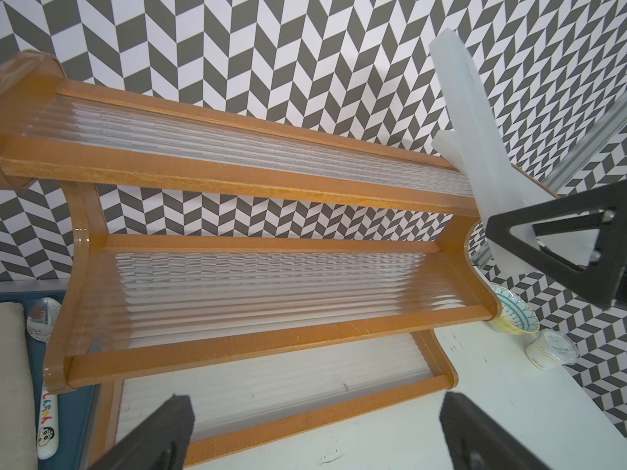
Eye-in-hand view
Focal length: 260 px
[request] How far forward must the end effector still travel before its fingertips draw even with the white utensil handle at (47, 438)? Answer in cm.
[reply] 9.4 cm
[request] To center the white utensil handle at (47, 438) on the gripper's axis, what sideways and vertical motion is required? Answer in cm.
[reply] 25.8 cm to the left, then 18.5 cm down
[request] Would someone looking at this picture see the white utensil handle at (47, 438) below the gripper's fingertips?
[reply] yes
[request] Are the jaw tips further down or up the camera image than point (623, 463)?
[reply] up
